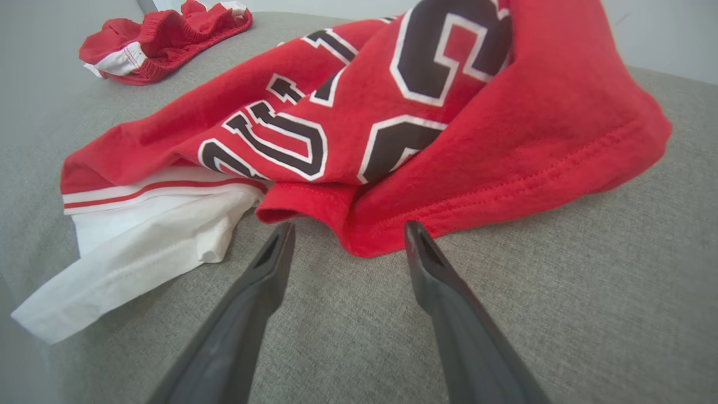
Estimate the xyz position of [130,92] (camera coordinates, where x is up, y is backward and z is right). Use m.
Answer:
(0.134, -0.272, -0.235)

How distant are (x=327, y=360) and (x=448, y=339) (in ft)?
0.209

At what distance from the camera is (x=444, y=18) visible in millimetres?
95

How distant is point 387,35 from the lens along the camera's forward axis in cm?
10.0

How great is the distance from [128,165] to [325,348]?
15.5 centimetres

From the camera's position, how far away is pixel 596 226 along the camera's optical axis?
124mm

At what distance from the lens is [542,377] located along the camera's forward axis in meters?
0.096

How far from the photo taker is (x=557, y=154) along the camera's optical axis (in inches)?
4.12

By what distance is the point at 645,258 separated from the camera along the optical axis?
0.371 ft

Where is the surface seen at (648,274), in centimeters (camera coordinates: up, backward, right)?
(-2.1, -11.0, 11.9)

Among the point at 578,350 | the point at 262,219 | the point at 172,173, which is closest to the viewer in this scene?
the point at 578,350

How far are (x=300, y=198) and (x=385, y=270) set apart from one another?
51 millimetres

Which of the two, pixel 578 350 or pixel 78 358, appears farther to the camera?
pixel 78 358

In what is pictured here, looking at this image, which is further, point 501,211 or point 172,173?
point 172,173

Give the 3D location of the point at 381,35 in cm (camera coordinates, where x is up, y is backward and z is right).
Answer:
(7.0, -10.2, 0.8)

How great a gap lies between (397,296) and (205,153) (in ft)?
0.359

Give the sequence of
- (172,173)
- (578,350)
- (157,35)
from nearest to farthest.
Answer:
1. (578,350)
2. (172,173)
3. (157,35)

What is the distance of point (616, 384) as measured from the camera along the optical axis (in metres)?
0.092

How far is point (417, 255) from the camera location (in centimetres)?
9.2

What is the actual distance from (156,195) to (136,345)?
0.082 m

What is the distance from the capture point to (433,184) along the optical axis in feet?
0.391

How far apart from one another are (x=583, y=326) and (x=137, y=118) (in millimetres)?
345
